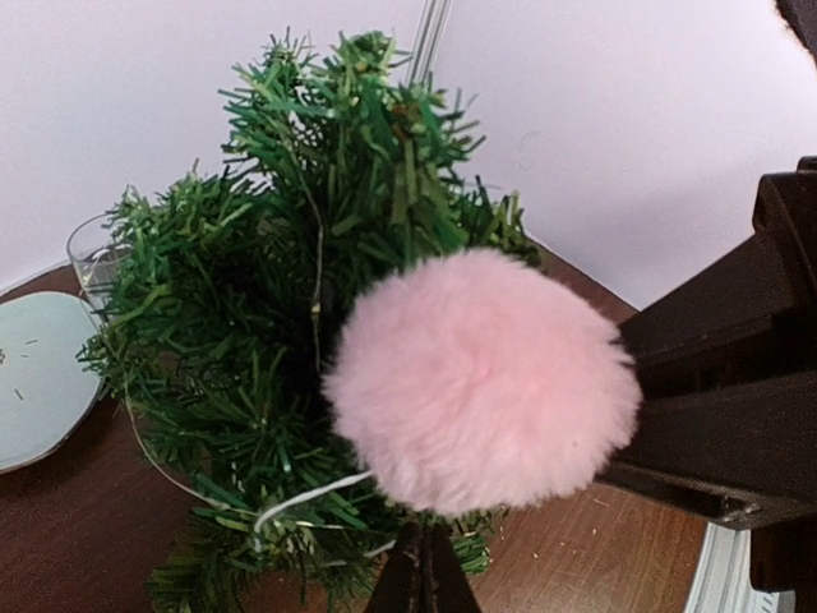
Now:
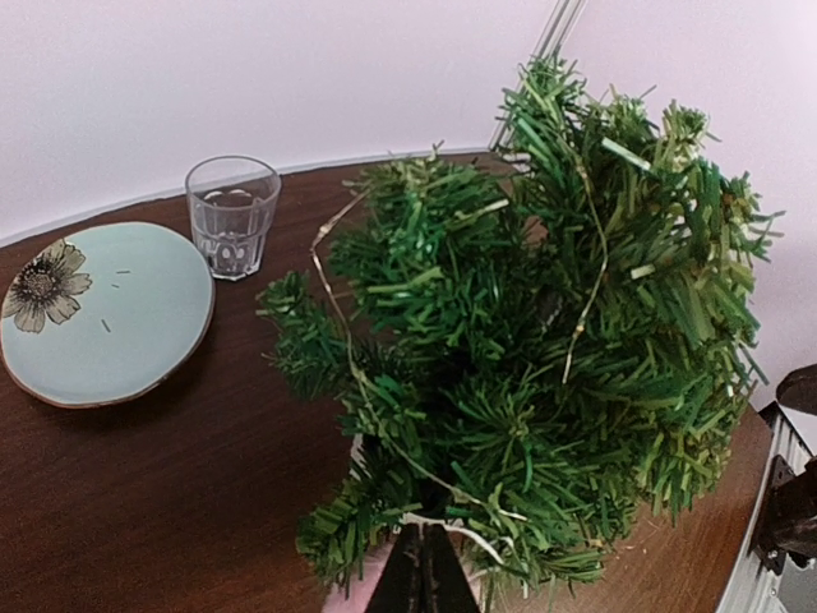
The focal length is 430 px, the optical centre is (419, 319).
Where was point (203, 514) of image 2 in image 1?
[120, 558]
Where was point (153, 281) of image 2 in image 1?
[58, 346]
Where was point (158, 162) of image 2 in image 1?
[56, 232]
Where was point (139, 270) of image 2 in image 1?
[45, 337]
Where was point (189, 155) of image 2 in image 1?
[83, 219]
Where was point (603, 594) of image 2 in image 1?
[552, 585]
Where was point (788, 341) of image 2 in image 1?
hidden
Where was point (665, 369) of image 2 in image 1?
moved
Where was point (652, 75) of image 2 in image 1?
[532, 49]
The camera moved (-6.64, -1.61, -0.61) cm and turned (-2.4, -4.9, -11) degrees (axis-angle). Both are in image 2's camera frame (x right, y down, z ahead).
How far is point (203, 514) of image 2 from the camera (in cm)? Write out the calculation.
In image 1: (120, 558)
Lens distortion: too large to triangulate
Depth by eye ≈ 24.0 cm
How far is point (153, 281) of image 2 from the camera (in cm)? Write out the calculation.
In image 1: (58, 346)
Lens distortion: too large to triangulate
Depth by eye ≈ 33.0 cm
